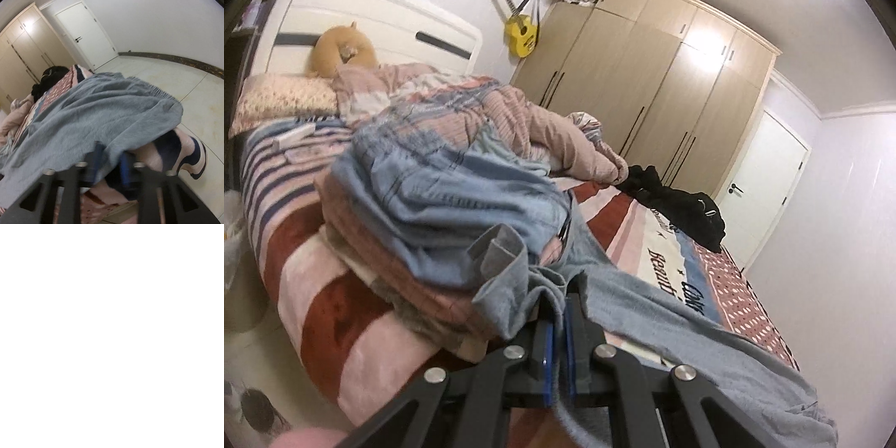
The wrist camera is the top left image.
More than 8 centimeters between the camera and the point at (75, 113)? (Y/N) Y.
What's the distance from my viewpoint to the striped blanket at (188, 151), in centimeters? 11.1
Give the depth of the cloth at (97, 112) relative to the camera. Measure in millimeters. 162
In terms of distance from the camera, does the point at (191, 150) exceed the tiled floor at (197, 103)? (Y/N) N.
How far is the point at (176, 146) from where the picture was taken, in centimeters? 11.1
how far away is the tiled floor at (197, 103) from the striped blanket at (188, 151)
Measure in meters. 0.730
